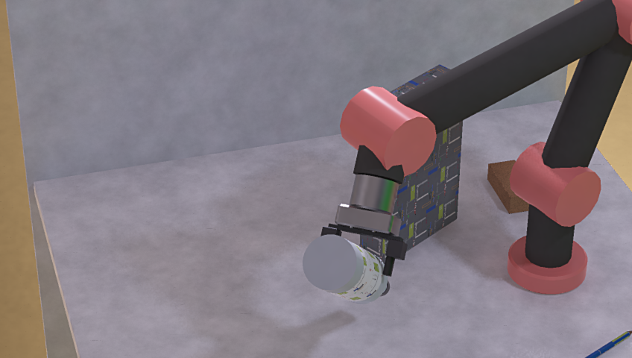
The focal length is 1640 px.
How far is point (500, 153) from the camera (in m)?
2.946
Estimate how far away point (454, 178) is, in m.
2.718
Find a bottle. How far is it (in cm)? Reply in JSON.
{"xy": [344, 269], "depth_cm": 221.5}
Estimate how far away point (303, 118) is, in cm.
295.6
